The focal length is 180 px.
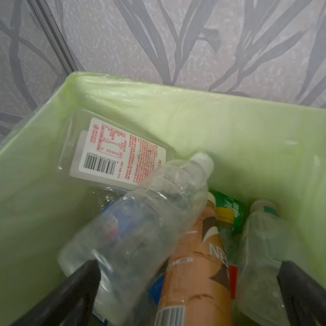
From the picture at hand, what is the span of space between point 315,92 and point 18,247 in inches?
18.54

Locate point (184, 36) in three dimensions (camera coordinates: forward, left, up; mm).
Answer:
(382, -47, 248)

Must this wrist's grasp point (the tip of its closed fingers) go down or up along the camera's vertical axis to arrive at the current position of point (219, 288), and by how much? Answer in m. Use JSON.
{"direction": "down", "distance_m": 0.049}

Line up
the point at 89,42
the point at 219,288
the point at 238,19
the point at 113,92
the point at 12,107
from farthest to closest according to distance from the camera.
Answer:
the point at 12,107
the point at 89,42
the point at 238,19
the point at 113,92
the point at 219,288

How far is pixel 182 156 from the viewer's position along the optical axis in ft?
0.818

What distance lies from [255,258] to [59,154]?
0.208m

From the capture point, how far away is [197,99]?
18.1 centimetres

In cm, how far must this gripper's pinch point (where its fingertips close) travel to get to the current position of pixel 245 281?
9.9

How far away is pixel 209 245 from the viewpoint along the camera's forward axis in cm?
17.4

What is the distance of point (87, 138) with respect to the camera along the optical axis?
19.7cm

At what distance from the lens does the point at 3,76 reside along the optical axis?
566mm

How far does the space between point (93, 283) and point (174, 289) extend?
0.297 ft

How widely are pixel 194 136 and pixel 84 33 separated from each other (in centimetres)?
51.6

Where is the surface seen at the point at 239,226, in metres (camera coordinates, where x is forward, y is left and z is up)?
(0.239, -0.106, -0.082)

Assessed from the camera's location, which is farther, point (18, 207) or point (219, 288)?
point (18, 207)

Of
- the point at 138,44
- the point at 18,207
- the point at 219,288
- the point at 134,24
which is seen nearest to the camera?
the point at 219,288

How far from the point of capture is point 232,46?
34.0 cm

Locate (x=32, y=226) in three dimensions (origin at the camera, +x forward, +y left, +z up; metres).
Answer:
(0.197, 0.125, -0.058)

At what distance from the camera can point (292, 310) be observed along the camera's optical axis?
0.075 meters

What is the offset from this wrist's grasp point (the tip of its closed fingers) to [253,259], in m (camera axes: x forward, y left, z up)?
(0.062, -0.070, -0.031)

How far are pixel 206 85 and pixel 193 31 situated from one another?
10.6cm

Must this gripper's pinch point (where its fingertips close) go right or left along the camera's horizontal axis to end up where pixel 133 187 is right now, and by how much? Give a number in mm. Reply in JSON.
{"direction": "left", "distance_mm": 42}

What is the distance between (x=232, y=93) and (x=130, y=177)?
1.057 feet

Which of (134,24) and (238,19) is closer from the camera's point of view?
(238,19)

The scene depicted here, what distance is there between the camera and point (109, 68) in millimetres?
590

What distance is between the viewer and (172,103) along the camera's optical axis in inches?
7.65

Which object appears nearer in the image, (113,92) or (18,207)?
(18,207)
